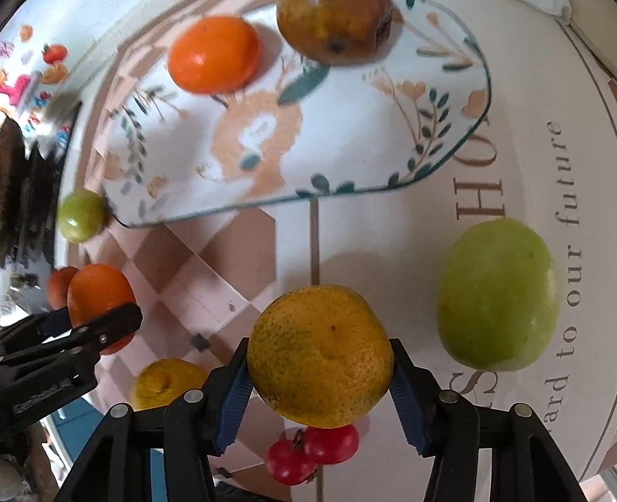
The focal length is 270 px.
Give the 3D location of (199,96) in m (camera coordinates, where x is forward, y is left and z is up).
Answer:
(0.167, 0.083, 0.118)

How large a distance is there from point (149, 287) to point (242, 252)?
0.315 ft

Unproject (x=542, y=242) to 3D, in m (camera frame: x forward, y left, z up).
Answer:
(0.071, -0.085, 0.005)

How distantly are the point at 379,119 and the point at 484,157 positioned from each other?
6.0 centimetres

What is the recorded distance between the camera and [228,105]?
0.157 meters

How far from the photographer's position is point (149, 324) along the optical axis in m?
0.184

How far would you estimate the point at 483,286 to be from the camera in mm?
76

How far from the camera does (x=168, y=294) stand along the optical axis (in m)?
0.176

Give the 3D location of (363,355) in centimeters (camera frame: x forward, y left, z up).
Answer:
(8.1, -1.8, -3.4)

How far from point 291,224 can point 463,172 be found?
0.097 meters

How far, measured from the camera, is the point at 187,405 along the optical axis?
0.211 ft

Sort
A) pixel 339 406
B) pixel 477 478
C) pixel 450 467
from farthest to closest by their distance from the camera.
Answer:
pixel 477 478 → pixel 339 406 → pixel 450 467

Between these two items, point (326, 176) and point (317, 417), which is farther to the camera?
point (326, 176)

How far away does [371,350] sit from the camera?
0.273ft

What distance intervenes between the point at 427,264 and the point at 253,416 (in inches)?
5.63

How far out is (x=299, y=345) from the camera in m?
0.081

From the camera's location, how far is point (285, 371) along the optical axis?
0.261 ft

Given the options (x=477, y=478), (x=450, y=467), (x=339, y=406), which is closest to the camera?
(x=450, y=467)

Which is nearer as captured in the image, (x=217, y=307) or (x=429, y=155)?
(x=429, y=155)

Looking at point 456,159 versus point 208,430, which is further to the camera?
point 456,159

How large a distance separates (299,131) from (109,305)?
0.498 feet

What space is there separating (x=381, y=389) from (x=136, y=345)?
212 mm

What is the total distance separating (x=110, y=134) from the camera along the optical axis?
0.179 m
